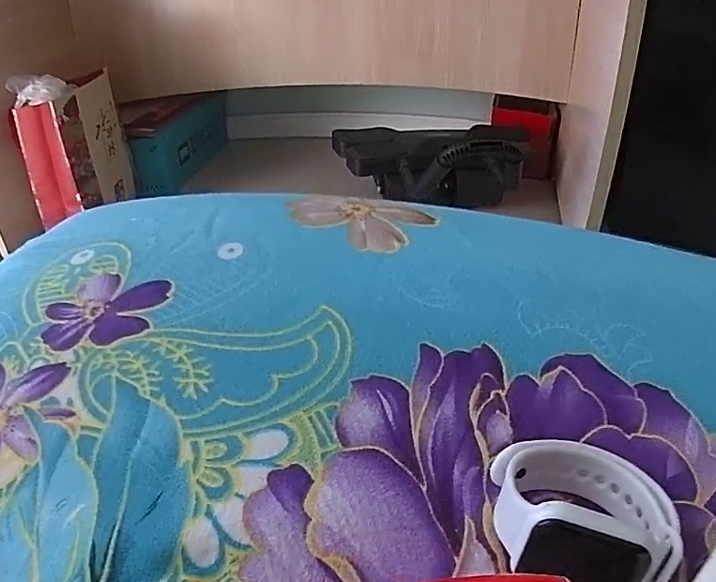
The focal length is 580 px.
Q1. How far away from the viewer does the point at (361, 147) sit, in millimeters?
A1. about 1161 mm

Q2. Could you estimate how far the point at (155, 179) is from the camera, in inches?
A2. about 52.5 in

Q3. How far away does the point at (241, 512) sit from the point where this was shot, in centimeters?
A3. about 17.0 cm

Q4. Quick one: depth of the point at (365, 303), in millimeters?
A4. about 256 mm

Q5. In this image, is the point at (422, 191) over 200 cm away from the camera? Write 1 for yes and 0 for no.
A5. 0

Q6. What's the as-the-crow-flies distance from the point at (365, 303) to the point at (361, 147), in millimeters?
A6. about 954 mm

